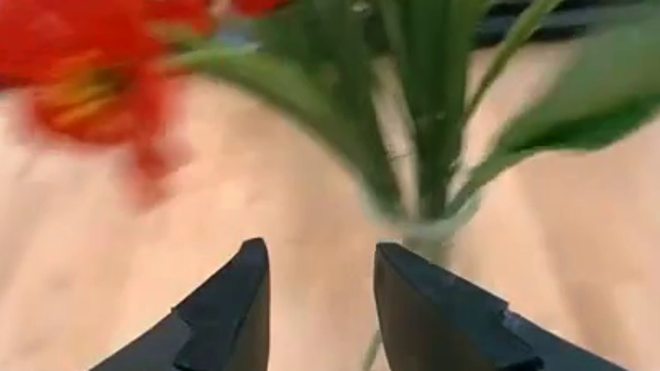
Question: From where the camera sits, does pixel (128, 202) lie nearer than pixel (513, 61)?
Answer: Yes.

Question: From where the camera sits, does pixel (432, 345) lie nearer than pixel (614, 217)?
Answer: Yes.

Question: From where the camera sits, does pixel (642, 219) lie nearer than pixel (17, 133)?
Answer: Yes.

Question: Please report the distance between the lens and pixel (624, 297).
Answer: Approximately 332 millimetres.

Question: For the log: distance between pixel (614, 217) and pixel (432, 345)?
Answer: Approximately 343 millimetres.

